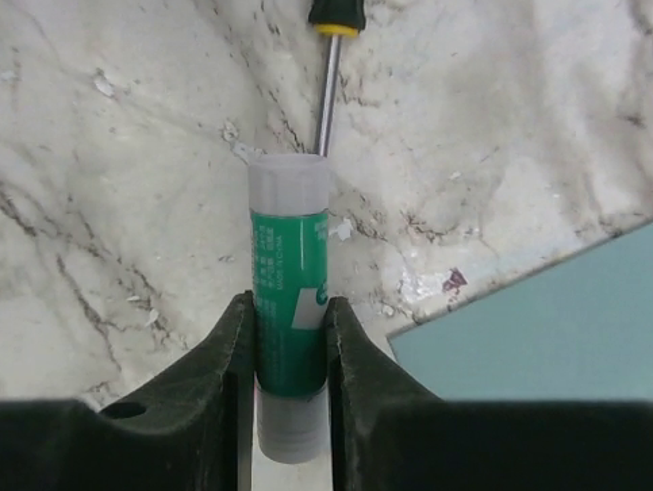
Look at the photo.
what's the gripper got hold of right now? it's holding a green and white glue stick.
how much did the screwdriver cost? can't tell from the photo.
How much distance separates the camera from pixel x=166, y=200? Answer in meters. Use a full sentence. Pixel x=166, y=200 sits 0.185 m from the camera.
depth of the spot at x=614, y=303
Answer in meters. Use a full sentence. The depth of the spot at x=614, y=303 is 0.202 m.
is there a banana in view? no, there's no banana in view.
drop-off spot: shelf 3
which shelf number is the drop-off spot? the drop-off spot is shelf 3.
Calculate the distance from the spot at x=614, y=303 to pixel x=252, y=199. Answer in meters. Use a full sentence. distance from the spot at x=614, y=303 to pixel x=252, y=199 is roughly 0.152 m
What's farther from the viewpoint: pixel x=62, y=68 or the glue stick at x=288, y=249? Use a full sentence. Between pixel x=62, y=68 and the glue stick at x=288, y=249, the more distant from the lens is pixel x=62, y=68.
